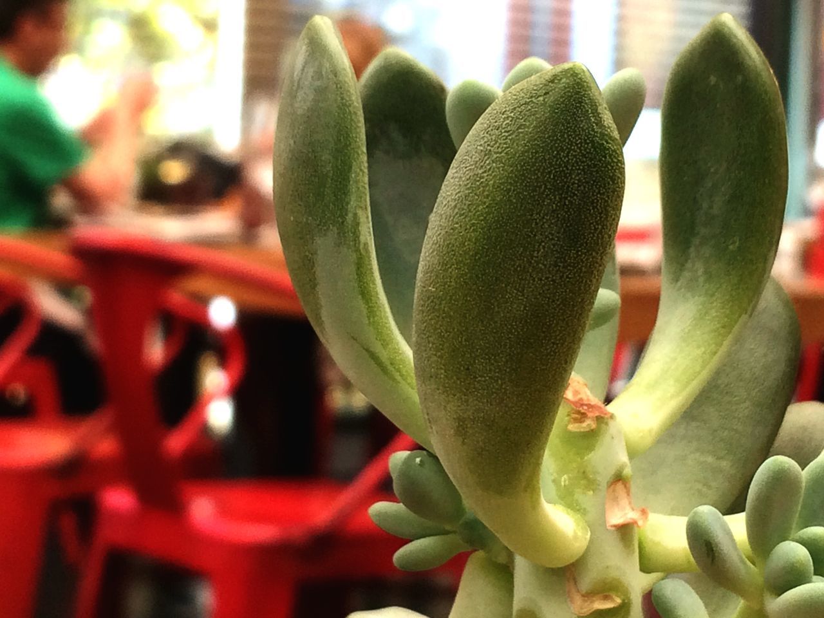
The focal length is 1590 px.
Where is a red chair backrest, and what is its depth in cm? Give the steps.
Location: (127, 327)
Opposite edges: (141, 500), (147, 238)
Apparent size = √((147 - 141)² + (500 - 238)²) = 262 px
True size ≈ 39.0 cm
Depth = focal length × true size / apparent size = 1590 × 39.0 / 262 = 236.7 cm
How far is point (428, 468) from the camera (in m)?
0.927
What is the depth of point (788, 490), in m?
0.856
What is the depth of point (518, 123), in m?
0.794
